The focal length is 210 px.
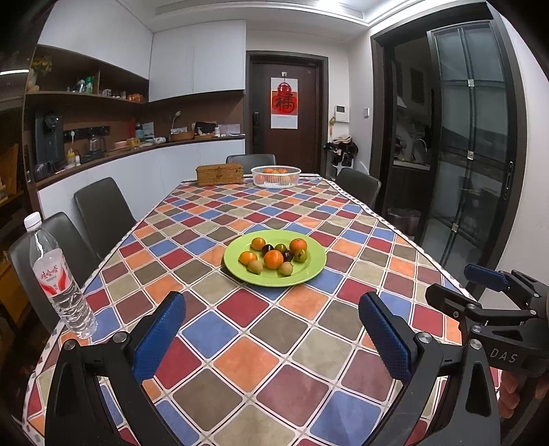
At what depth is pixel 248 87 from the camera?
6.394 feet

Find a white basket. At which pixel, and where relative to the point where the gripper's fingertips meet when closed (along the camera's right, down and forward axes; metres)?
(275, 177), offset (0.017, -0.306, 0.870)

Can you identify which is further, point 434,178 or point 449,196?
point 434,178

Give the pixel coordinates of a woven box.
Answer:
(220, 174)

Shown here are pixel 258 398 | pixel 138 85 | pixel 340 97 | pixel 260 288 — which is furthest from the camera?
pixel 340 97

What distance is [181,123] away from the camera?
198.7 centimetres

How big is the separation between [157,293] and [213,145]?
75.23 inches

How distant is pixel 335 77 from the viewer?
6.465 ft

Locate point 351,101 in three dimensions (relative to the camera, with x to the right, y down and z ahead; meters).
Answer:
(0.954, -1.589, 2.051)

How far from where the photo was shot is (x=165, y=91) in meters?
1.570

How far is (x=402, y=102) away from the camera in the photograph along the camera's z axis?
1832mm

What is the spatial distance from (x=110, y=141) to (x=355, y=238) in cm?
216.3

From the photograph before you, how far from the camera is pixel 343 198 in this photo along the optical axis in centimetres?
89.6

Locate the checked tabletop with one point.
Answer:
[240, 360]

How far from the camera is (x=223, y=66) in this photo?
5.096 feet

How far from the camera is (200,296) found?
0.357 meters

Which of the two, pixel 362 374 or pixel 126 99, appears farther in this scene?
pixel 126 99

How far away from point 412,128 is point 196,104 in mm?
2829

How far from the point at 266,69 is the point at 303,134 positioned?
98.0cm

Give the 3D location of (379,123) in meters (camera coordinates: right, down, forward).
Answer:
(1.056, -1.080, 1.687)
